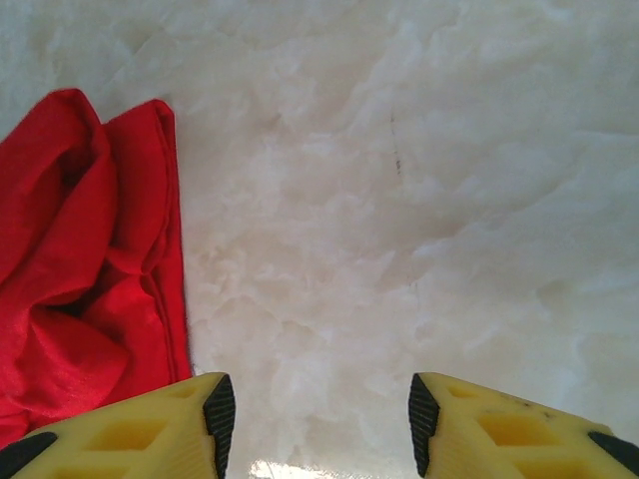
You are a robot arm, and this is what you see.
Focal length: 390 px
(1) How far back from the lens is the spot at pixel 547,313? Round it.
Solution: The camera is 6 in from the spot at pixel 547,313.
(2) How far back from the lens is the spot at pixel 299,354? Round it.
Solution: The camera is 8 in from the spot at pixel 299,354.
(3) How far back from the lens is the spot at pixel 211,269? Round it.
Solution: The camera is 9 in from the spot at pixel 211,269.
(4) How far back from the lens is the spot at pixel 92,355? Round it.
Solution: The camera is 9 in from the spot at pixel 92,355.
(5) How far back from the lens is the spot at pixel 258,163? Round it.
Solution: The camera is 9 in from the spot at pixel 258,163.
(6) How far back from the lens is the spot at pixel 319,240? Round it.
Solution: The camera is 8 in from the spot at pixel 319,240.
